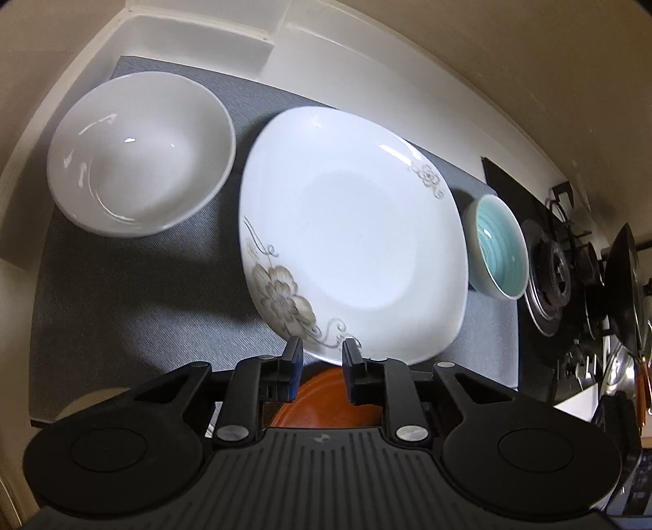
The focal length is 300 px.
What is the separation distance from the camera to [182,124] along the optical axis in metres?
0.187

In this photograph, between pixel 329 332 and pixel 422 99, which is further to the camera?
pixel 422 99

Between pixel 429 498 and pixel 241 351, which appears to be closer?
pixel 429 498

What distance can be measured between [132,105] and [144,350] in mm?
168

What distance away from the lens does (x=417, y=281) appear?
0.276 m

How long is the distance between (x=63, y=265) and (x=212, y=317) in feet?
0.386

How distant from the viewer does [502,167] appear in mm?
460

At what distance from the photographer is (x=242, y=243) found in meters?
0.182

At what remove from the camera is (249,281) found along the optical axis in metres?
0.180

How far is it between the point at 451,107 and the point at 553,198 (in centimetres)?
39.1

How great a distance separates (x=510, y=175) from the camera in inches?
18.53

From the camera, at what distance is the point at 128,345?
169mm

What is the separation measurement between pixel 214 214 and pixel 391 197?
0.168 metres

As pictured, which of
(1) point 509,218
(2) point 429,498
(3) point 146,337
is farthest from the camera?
(1) point 509,218

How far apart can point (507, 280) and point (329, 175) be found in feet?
0.847

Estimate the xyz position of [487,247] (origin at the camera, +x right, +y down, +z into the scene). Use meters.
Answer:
(0.218, -0.035, 0.361)

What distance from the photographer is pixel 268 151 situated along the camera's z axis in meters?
0.213

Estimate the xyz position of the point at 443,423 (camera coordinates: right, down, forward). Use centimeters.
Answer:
(3.6, 4.4, 7.7)

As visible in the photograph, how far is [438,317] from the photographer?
0.855ft

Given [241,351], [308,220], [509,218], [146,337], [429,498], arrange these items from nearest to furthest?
[429,498]
[146,337]
[241,351]
[308,220]
[509,218]

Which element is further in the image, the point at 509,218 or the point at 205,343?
the point at 509,218

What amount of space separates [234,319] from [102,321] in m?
0.095

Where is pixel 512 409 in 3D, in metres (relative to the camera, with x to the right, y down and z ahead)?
(0.050, 0.035, 0.062)
